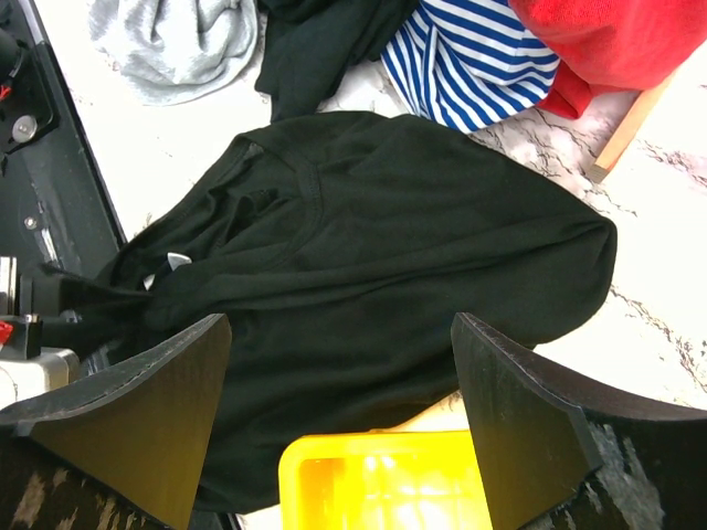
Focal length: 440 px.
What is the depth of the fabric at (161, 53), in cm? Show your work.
Actual span ≈ 12.7 cm
Edge pixels: (107, 53), (252, 53)
Span in pixels = 252 - 107 = 145 px
Depth = focal length · actual span / span in pixels = 440 · 12.7 / 145 = 38.5 cm
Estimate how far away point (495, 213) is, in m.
0.29
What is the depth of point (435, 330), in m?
0.27
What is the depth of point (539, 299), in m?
0.27
